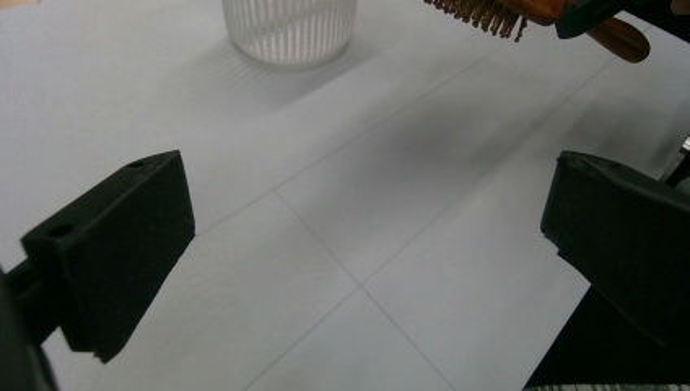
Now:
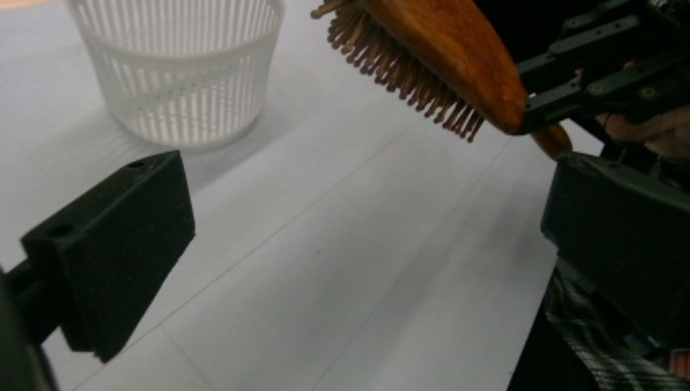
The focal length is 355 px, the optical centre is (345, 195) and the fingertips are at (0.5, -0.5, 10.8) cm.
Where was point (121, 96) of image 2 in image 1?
[239, 27]
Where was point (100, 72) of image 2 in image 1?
[225, 7]
